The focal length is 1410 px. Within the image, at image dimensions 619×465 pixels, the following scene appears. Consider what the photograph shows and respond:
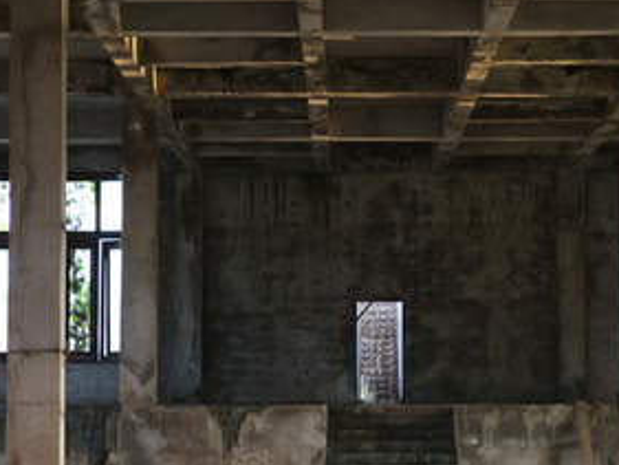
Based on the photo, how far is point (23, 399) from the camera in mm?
11918

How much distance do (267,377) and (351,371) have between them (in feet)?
4.47

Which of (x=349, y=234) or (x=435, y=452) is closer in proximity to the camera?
(x=435, y=452)

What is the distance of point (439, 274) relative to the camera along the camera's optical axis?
75.1 ft

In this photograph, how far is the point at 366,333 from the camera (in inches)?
1087

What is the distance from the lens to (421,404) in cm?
2056

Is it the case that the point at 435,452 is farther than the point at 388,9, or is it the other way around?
the point at 435,452

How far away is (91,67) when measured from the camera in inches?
702

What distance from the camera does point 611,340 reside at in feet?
73.3

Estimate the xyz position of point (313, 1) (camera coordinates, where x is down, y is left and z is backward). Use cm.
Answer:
(-220, -4, -1352)

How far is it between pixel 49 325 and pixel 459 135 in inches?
351

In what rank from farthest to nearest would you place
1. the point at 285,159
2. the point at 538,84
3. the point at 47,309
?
1. the point at 285,159
2. the point at 538,84
3. the point at 47,309

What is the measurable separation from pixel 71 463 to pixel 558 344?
8.79m

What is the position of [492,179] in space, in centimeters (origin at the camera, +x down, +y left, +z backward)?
(-86, -298, -2298)

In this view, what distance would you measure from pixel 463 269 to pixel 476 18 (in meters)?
9.00

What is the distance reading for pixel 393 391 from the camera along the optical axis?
27662 millimetres

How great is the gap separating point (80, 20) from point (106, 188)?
28.1 feet

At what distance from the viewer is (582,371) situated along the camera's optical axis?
73.2 ft

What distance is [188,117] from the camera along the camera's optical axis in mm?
19739

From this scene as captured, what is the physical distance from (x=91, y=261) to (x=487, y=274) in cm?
653

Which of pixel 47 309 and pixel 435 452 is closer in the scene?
pixel 47 309

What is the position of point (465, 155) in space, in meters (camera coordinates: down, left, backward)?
(-1.23, -2.51, -22.71)

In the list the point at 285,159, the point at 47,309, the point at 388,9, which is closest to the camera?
the point at 47,309
